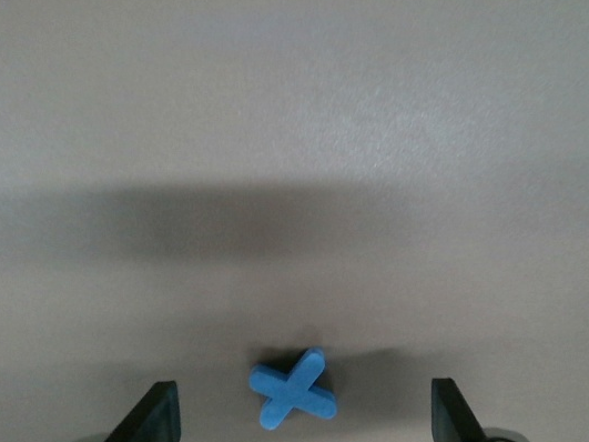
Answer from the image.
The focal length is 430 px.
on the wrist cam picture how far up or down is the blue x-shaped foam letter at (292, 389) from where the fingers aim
0.006 m down relative to the gripper axis.
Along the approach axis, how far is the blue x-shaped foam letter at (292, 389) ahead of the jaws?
0.009 m in the pointing direction.
